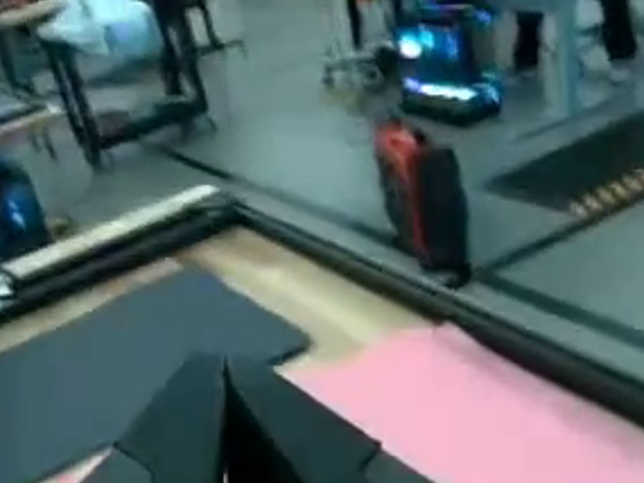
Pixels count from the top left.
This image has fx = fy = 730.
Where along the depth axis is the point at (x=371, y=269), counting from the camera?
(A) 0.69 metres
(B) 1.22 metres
A
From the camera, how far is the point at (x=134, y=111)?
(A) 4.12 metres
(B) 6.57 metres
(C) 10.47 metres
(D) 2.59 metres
A
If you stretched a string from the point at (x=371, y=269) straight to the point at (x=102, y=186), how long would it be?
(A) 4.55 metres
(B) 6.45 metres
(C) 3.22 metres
C
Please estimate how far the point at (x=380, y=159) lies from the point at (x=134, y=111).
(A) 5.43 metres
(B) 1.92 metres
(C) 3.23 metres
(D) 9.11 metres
B
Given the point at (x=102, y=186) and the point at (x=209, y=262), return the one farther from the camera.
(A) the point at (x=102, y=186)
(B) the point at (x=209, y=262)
A
